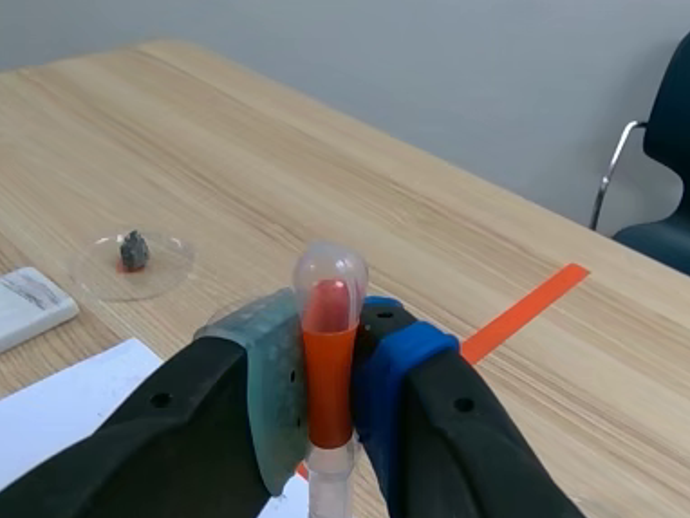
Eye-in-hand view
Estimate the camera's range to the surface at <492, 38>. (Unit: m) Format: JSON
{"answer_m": 1.139}
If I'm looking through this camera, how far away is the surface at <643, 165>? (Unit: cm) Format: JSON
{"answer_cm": 119.4}
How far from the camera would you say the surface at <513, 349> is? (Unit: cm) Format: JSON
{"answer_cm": 50.7}
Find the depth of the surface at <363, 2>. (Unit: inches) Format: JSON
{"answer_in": 45.2}
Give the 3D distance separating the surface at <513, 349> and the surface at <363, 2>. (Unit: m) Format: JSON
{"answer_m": 0.800}
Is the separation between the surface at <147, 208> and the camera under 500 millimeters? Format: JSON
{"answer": false}
